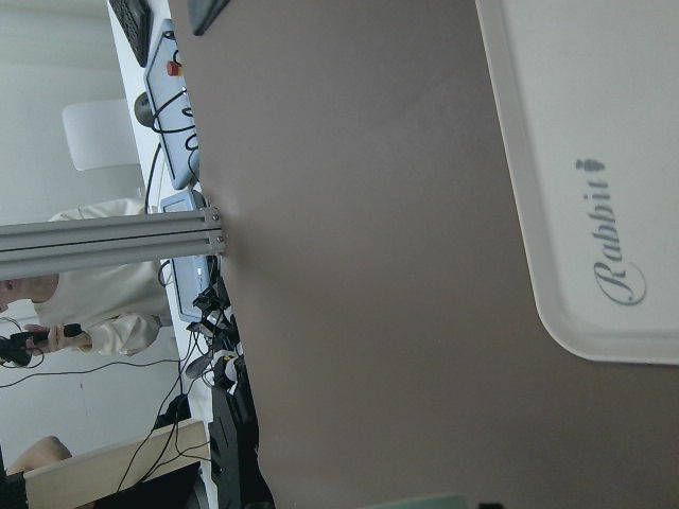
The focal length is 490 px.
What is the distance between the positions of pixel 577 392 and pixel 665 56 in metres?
0.20

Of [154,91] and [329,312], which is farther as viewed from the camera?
[154,91]

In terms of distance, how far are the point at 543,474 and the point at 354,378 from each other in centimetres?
21.3

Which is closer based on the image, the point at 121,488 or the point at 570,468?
the point at 570,468

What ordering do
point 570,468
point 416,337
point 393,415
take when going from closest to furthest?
point 570,468 < point 416,337 < point 393,415

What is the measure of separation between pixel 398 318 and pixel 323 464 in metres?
0.25

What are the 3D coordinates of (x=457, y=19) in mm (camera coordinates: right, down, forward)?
(84, -169, 350)

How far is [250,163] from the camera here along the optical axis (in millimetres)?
637

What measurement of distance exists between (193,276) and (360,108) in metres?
0.76

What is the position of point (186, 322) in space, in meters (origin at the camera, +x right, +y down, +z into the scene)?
(-0.395, 0.168, 1.267)

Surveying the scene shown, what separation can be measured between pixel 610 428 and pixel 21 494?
46.35 inches

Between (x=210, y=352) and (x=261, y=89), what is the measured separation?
62.5cm

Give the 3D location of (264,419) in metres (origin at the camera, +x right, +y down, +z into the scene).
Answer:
(-0.108, 0.232, 0.707)

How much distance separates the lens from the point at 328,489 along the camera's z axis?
0.59 metres

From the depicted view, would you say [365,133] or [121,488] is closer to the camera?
[365,133]

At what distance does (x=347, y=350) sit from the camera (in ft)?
1.70

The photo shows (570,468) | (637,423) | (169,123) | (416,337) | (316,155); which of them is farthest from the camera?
(169,123)

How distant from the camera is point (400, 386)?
1.498 ft

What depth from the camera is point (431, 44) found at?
0.37 m

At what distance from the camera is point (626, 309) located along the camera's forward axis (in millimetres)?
285

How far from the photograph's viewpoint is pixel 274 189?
59.7 cm

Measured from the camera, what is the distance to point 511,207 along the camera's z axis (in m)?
0.34

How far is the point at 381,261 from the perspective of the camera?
0.46 meters
